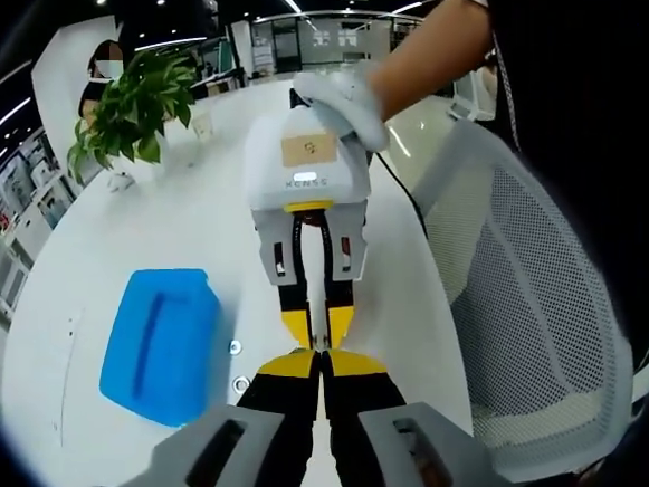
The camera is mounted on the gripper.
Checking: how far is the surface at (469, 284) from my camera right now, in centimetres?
26.5 cm
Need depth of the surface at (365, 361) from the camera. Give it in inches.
3.5 in
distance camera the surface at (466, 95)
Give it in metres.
1.498 m
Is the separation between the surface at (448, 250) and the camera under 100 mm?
no
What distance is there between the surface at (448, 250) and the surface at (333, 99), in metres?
0.277 m
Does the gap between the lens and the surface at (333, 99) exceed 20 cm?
no
